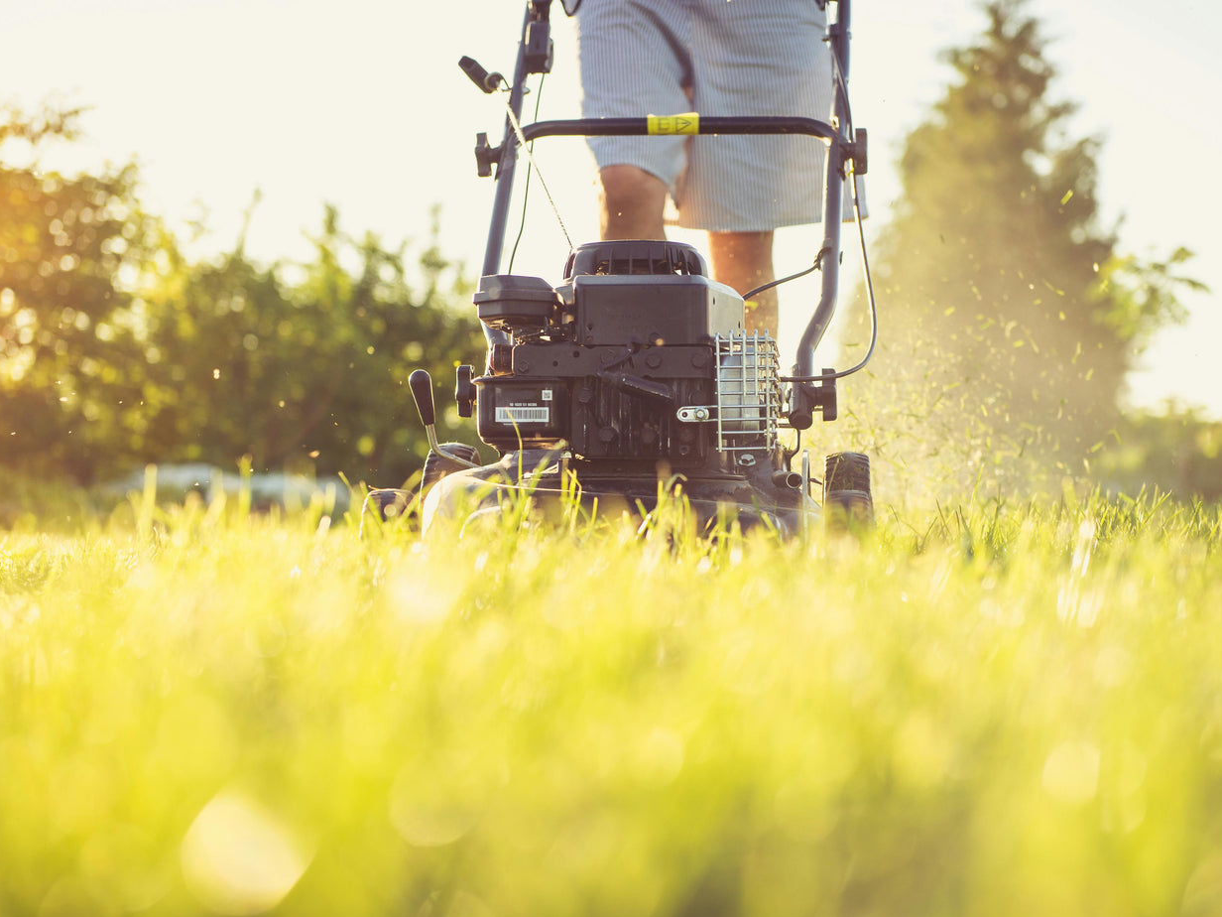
- Could you tell me whether the metal guard grille at pixel (x=748, y=392) would fit into a gap 0.04 m wide?
- Nope.
- Compared to 0.2 m, is the lawn mower engine at pixel (x=629, y=387) wider?
- Yep.
- Estimate the actual length of the mower handle bar at pixel (x=689, y=130).
- 0.4 m.
